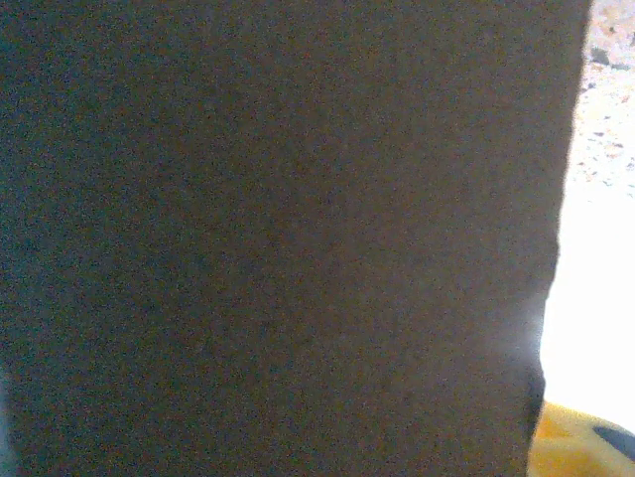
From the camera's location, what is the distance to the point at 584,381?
0.213 metres

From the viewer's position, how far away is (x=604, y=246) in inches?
4.68

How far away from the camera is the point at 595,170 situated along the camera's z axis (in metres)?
0.100

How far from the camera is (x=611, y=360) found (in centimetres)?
17.0

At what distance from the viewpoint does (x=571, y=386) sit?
23.9 centimetres
